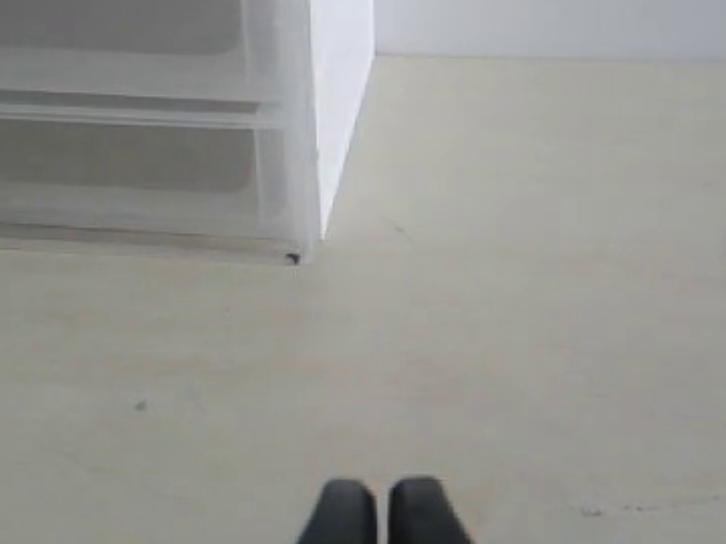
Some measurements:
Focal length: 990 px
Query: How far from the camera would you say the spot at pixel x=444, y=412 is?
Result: 0.386 m from the camera.
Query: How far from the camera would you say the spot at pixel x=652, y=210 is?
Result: 0.502 m from the camera.
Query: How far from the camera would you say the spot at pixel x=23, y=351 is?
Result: 0.424 m from the camera.
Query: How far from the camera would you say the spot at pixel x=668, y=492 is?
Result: 0.349 m from the camera.
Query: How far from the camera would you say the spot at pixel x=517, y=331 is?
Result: 0.425 m from the camera.
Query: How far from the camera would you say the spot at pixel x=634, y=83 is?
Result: 0.626 m from the camera.
